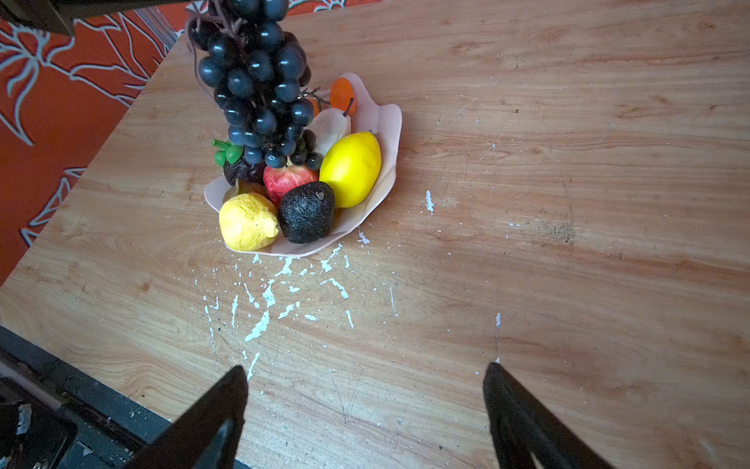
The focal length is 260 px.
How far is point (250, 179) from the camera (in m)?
0.32
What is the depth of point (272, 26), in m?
0.19
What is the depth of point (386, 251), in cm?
30.8
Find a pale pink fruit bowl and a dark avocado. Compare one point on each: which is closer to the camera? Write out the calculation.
Pale pink fruit bowl: at (373, 118), depth: about 33.4 cm
Dark avocado: at (308, 204), depth: about 24.8 cm
Compare the depths: 24.8 < 33.4
Answer: dark avocado
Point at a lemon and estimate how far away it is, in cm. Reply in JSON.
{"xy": [350, 170], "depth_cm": 28.2}
